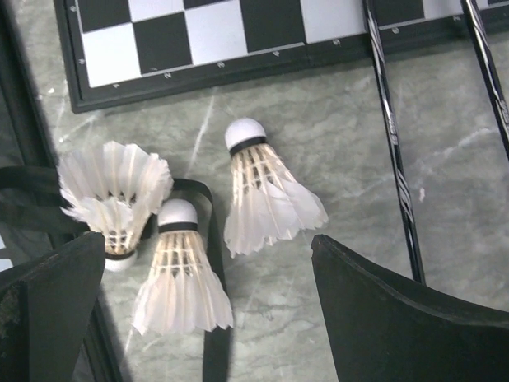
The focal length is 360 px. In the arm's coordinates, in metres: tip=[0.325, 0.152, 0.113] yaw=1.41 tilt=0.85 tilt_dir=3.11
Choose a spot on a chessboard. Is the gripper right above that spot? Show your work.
Chessboard: at (235, 33)
Going straight down, the gripper lands at: (225, 223)
Error right in the image: about 0.004 m
Error up in the image: about 0.120 m
Image right, in the arm's axes = (cos(yaw), sin(yaw)) = (cos(1.41), sin(1.41)) = (0.160, 0.987)
Image up, in the arm's axes = (-sin(yaw), cos(yaw)) = (-0.987, 0.160)
Move = error right * image right + error up * image up = 0.004 * (0.160, 0.987) + 0.120 * (-0.987, 0.160) = (-0.118, 0.023) m
Target = tip + move = (0.325, 0.152) + (-0.118, 0.023) = (0.207, 0.175) m
Length of the move = sqrt((-0.118)^2 + 0.023^2) = 0.120 m
Lined up (within 0.02 m)? 0.120 >= 0.02, so no
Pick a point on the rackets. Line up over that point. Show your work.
Rackets: at (391, 148)
Going straight down, the gripper lands at: (225, 223)
Error right in the image: about 0.099 m
Error up in the image: about 0.045 m
Image right, in the arm's axes = (cos(yaw), sin(yaw)) = (cos(1.41), sin(1.41)) = (0.160, 0.987)
Image up, in the arm's axes = (-sin(yaw), cos(yaw)) = (-0.987, 0.160)
Move = error right * image right + error up * image up = 0.099 * (0.160, 0.987) + 0.045 * (-0.987, 0.160) = (-0.029, 0.105) m
Target = tip + move = (0.325, 0.152) + (-0.029, 0.105) = (0.296, 0.257) m
Length of the move = sqrt((-0.029)^2 + 0.105^2) = 0.109 m
Lined up already (within 0.02 m)? 0.109 >= 0.02, so no
